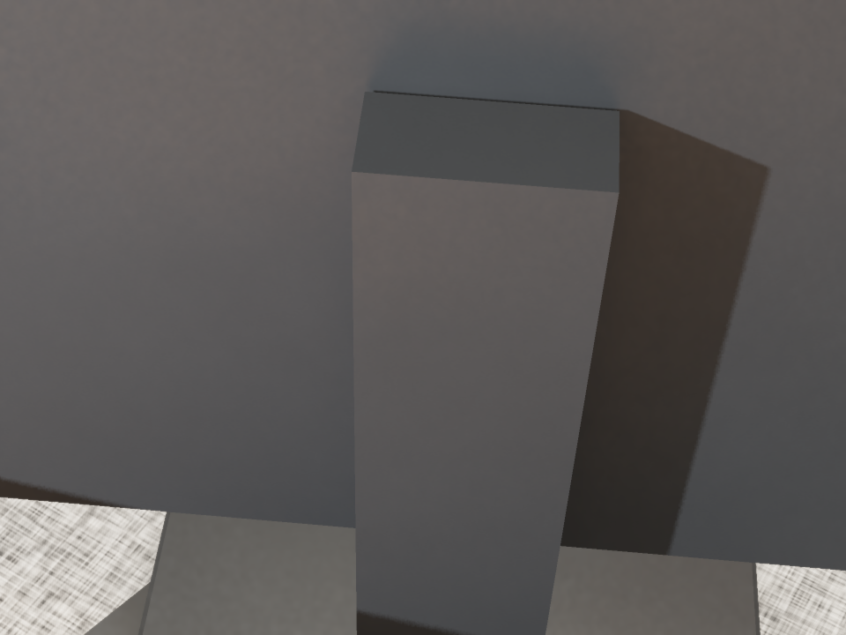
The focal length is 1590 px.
**Tell me the distance from the camera to pixel (213,0). In metres, please.**
0.330

**From where this photo was taken, how far away is pixel (585,287)? In metres, please.**
0.347

**Which one is more in the foreground, pixel (360,606) or pixel (290,43)?**
pixel (290,43)

**How far away from the viewer does pixel (578,528) sit? In metres, please.**
0.465

**Is pixel (295,619) located more distant from the camera compared to pixel (813,478)? Reply YES or NO.**
YES.

**Estimate the distance that separates pixel (813,478) and pixel (585,287). In metres, please.**
0.125

**I'm wondering how far pixel (290,43) is from pixel (578,528). In metres, please.**
0.190

**How far is pixel (360,606) located from pixel (295,619)? In metres, please.**
0.113

